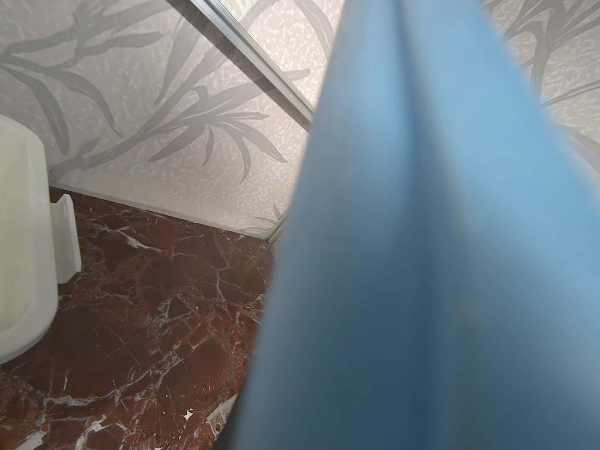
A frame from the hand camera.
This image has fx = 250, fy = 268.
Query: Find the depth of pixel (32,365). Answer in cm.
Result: 25.4 cm.
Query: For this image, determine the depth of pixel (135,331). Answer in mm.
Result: 353 mm.
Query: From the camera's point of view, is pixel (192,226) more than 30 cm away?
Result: Yes.
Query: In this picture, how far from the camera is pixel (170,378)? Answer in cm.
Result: 34.5 cm.
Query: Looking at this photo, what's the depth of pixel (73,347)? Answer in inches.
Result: 11.4 in.
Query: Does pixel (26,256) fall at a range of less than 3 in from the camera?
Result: No.
